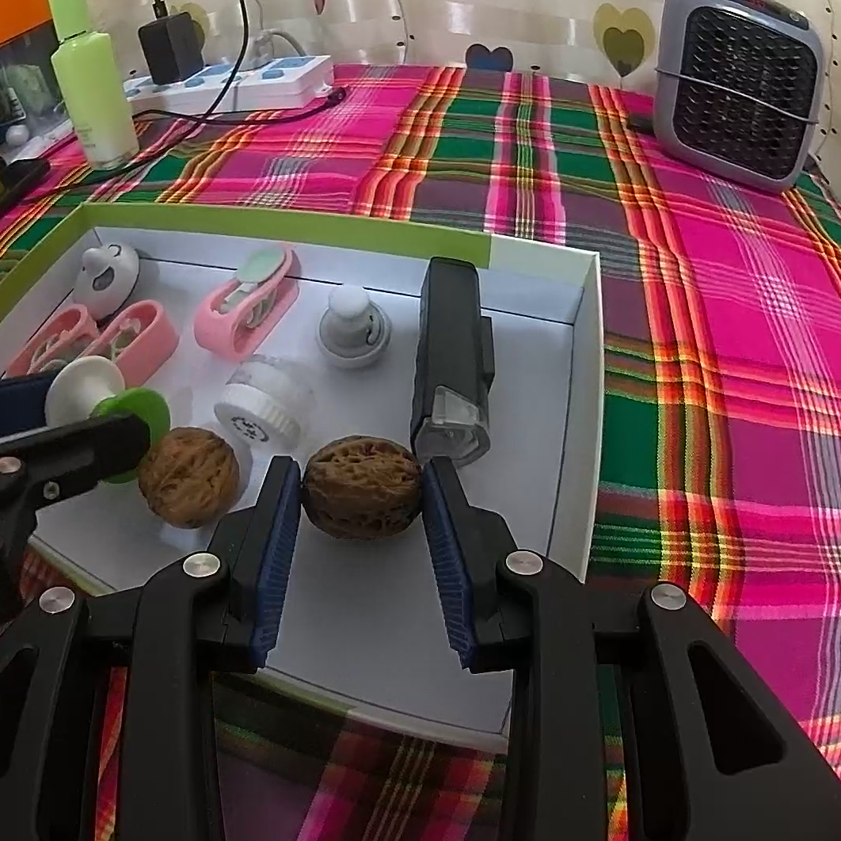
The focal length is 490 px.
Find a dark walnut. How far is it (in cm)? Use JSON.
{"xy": [361, 484], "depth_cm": 11.1}
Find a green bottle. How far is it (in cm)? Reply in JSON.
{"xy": [84, 62], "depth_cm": 26.5}
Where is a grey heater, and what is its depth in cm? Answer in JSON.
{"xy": [744, 130], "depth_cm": 20.7}
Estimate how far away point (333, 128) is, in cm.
30.7
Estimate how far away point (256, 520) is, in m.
0.09
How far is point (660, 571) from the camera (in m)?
0.11
